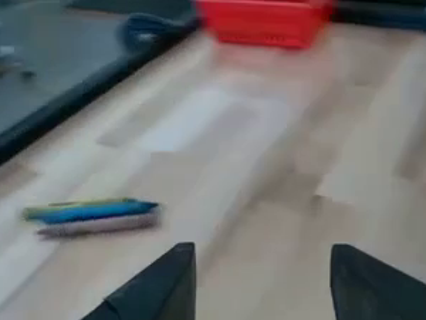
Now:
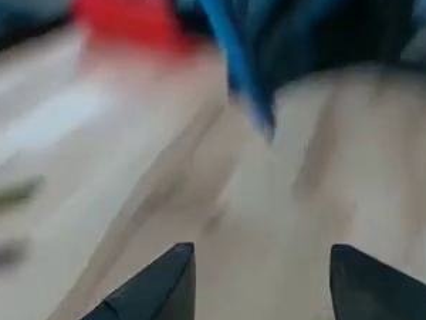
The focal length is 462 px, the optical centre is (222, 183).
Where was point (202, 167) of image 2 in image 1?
[308, 157]
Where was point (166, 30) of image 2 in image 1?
[284, 28]
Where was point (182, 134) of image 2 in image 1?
[293, 127]
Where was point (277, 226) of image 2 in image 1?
[371, 211]
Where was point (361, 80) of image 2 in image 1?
out of view
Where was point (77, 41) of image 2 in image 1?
[208, 47]
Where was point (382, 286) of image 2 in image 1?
on the gripper
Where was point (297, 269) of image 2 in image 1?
[384, 249]
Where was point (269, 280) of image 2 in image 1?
hidden
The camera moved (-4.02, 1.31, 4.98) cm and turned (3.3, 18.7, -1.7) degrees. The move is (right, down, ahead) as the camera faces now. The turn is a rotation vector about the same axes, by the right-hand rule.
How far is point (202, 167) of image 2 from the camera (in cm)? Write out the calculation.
Match in image 1: (308, 157)
Lens distortion: small
With the camera's turn undone = (308, 157) rotated by (-3.3, -18.7, 1.7) degrees = (156, 184)
Disparity in x = 156 - 202 = -46 px
Pixels from centre = 156 - 222 = -66 px
Depth = (focal length × move right - pixels from centre × move ahead) / disparity = (462 × (-4.02) - (-66) × 4.98) / (-46) = (-1857.24 - (-328.68)) / (-46) = -1528.56 / (-46) = 33.2 cm
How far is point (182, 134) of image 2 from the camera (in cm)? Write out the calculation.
Match in image 1: (293, 127)
Lens distortion: small
With the camera's turn undone = (293, 127) rotated by (-3.3, -18.7, 1.7) degrees = (142, 154)
Disparity in x = 142 - 182 = -40 px
Pixels from centre = 142 - 222 = -80 px
Depth = (focal length × move right - pixels from centre × move ahead) / disparity = (462 × (-4.02) - (-80) × 4.98) / (-40) = (-1857.24 - (-398.4)) / (-40) = -1458.84 / (-40) = 36.5 cm
